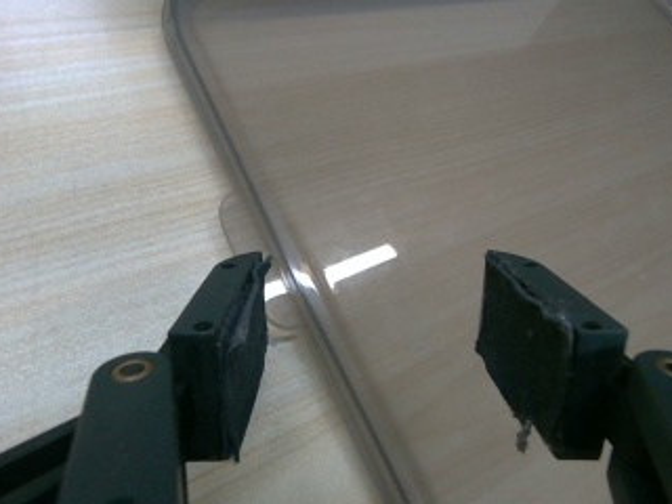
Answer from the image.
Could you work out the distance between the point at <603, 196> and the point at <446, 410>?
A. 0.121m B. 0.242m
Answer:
A
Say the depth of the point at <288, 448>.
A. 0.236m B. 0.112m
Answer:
B
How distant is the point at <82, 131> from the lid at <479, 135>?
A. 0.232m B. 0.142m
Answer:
B
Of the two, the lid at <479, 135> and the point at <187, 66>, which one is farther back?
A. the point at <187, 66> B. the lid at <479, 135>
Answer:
B
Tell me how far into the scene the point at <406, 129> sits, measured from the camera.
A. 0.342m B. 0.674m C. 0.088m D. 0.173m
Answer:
D
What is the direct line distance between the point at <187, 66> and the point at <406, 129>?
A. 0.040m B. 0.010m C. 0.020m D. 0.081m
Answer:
D
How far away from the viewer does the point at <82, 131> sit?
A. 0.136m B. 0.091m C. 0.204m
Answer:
A
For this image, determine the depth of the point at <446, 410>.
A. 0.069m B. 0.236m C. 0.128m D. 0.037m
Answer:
C
